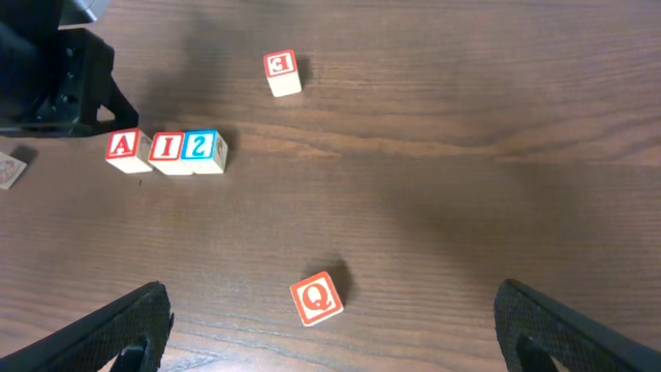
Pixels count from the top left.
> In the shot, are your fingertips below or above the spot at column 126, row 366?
above
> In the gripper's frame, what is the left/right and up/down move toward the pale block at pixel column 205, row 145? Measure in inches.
left 4.3 in, down 0.8 in
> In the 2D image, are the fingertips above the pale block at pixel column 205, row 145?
no
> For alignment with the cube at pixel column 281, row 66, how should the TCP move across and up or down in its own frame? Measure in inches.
left 1.8 in, up 1.6 in
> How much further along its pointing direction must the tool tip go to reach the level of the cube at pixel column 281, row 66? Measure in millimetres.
271 mm
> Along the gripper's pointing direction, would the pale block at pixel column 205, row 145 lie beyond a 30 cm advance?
no
